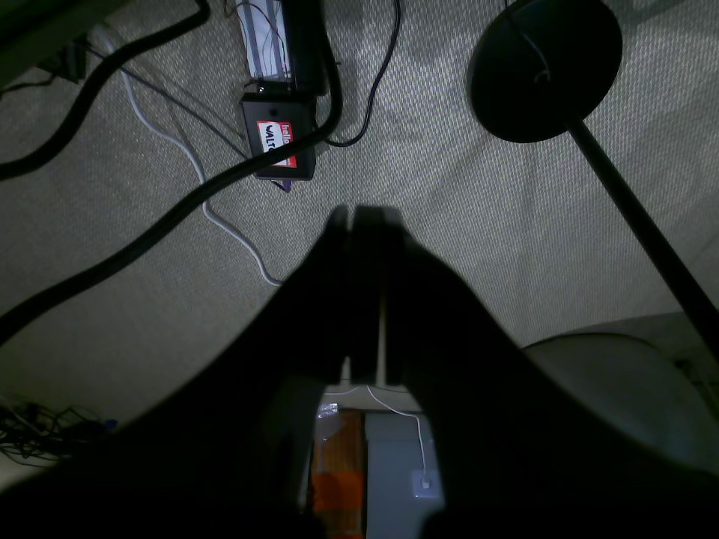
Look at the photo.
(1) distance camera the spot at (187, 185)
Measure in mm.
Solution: 741 mm
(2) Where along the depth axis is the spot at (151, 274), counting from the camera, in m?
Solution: 0.906 m
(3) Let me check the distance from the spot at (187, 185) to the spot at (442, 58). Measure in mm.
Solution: 477 mm
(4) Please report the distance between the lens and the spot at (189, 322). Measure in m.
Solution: 1.020 m
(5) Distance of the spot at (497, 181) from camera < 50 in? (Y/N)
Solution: Y
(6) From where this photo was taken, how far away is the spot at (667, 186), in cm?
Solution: 72.8 cm
